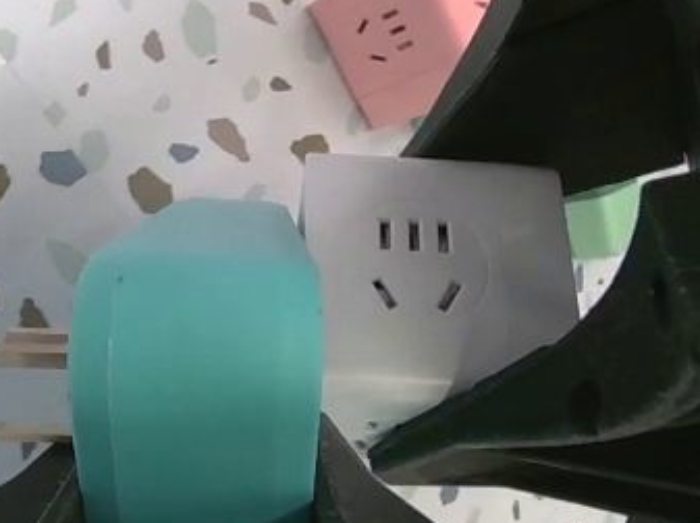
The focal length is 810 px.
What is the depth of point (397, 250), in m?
0.173
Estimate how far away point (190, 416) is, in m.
0.103
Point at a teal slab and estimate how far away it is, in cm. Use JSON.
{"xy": [194, 355], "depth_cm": 10.2}
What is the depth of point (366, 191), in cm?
18.0
